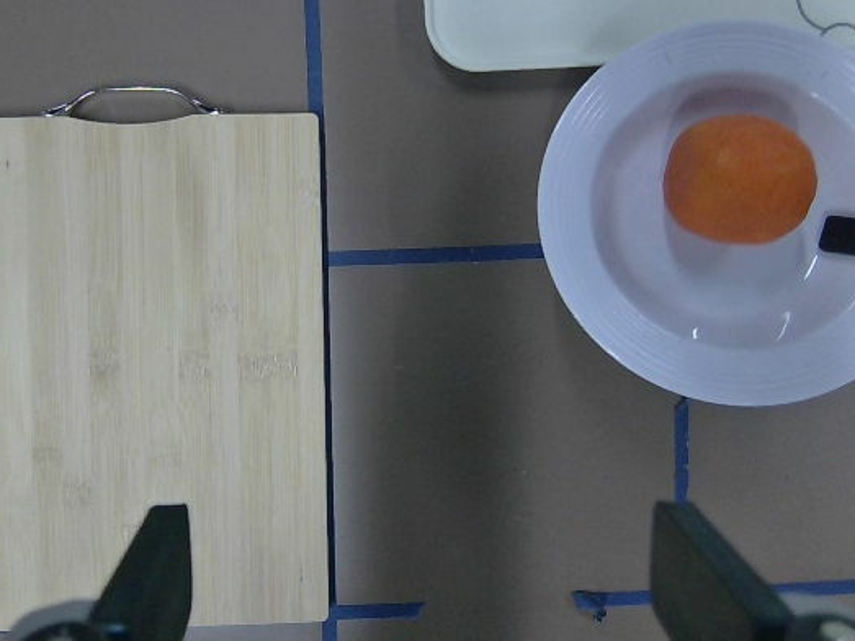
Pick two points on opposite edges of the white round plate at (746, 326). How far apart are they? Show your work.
Real size ≈ 23.2 cm
Edge pixels: (706, 23), (706, 399)
Size in pixels = 399 - 23 = 376 px
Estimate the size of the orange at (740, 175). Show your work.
Real size ≈ 7.6 cm
Edge pixels: (740, 115), (740, 242)
Size in pixels = 242 - 115 = 127 px
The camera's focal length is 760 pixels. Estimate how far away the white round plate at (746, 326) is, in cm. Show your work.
Depth = focal length × real size / size in pixels = 760 × 23.2 / 376 = 46.9 cm
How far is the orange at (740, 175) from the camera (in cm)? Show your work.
Depth = focal length × real size / size in pixels = 760 × 7.6 / 127 = 45.5 cm
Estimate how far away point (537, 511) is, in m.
0.51
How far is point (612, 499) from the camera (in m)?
0.51
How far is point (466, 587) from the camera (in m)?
0.51
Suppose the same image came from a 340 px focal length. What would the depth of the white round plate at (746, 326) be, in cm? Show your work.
Depth = focal length × real size / size in pixels = 340 × 23.2 / 376 = 21.0 cm
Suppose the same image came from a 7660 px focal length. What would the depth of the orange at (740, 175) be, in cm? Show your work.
Depth = focal length × real size / size in pixels = 7660 × 7.6 / 127 = 458.4 cm
